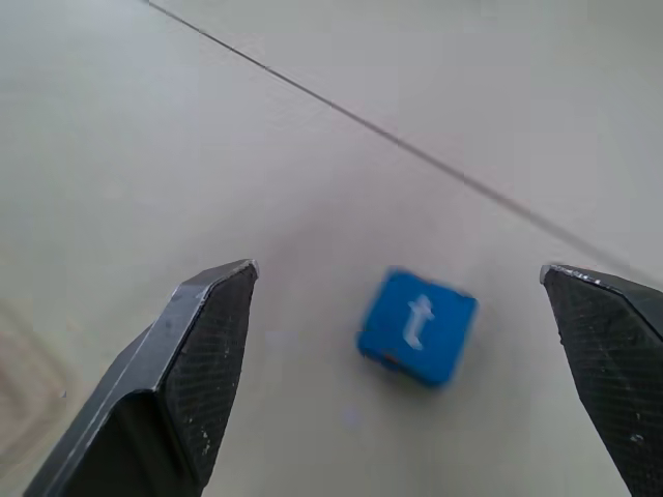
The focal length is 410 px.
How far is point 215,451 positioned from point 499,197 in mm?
125

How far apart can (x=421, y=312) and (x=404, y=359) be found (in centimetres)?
1.5

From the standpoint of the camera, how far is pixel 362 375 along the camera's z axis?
11.4 cm

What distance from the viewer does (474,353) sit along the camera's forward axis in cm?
11.4

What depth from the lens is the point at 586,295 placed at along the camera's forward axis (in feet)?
0.27

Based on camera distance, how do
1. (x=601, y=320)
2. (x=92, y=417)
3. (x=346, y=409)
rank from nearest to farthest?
(x=92, y=417) → (x=601, y=320) → (x=346, y=409)

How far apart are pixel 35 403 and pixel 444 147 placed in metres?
0.16

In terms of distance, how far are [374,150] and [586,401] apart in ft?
0.37

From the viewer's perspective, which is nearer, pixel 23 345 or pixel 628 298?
pixel 628 298

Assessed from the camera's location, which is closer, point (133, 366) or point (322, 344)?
point (133, 366)

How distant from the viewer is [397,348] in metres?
0.11

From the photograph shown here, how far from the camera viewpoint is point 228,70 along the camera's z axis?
0.19 metres

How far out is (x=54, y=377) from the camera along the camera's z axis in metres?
0.12

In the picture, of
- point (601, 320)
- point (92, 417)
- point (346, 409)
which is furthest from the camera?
point (346, 409)

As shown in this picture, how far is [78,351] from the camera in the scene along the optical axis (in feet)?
0.41

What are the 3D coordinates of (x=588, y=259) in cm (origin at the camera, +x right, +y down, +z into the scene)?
(8.5, 0.4, 13.1)

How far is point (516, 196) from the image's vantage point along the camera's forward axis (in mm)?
147

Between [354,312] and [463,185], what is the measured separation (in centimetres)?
6.6

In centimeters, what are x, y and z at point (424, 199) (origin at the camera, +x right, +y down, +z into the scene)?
(3.6, -1.8, 14.9)

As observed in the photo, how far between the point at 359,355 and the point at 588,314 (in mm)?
59

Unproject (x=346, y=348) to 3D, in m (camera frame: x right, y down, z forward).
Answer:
(0.006, 0.029, 0.118)

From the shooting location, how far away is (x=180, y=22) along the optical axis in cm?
21.4
